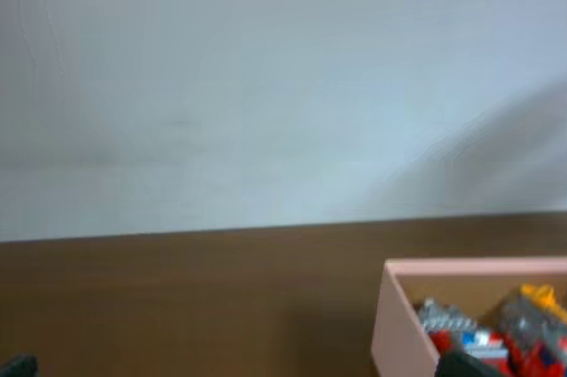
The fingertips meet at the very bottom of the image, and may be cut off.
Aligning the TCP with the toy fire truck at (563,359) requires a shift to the right.
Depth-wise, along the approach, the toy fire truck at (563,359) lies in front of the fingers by 0.152m.
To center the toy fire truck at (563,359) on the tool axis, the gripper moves 0.232m to the right and 0.143m down.
